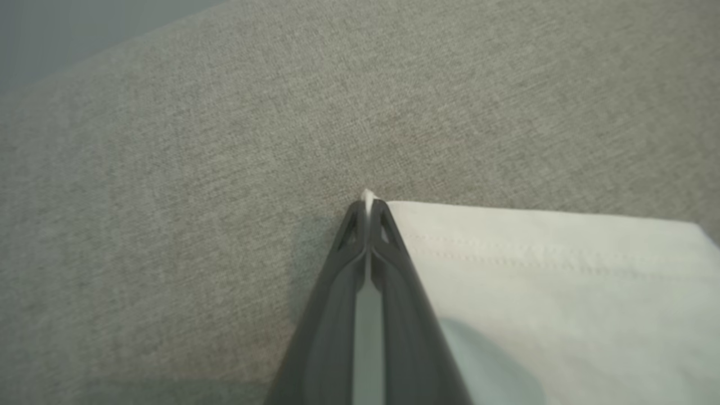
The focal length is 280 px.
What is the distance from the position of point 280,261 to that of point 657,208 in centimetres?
12.6

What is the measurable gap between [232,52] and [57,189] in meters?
0.08

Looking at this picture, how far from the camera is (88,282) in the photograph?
8.3cm

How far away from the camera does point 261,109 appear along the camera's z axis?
0.10 metres

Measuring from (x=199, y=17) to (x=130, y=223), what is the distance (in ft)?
0.29

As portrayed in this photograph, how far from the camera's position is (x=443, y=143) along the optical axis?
9.4cm

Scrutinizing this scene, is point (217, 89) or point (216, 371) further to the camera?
point (217, 89)

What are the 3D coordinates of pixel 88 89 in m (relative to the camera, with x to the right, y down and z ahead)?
(-0.108, -0.042, 0.104)

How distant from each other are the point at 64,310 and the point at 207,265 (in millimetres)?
49

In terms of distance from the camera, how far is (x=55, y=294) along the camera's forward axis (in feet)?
0.27

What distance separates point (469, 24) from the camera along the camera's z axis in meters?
0.11

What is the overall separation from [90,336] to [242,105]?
0.09 metres

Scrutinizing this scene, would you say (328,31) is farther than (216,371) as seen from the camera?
Yes

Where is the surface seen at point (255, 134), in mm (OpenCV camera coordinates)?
(-37, -21, 95)

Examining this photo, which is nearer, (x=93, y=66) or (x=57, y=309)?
(x=57, y=309)

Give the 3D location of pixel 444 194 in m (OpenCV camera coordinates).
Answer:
(0.029, 0.000, 0.093)

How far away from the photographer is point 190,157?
0.09 m

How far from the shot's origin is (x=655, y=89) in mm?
99

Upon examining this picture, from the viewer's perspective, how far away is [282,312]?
81 mm

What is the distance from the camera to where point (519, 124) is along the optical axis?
0.312 ft

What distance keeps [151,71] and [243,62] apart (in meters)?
0.04
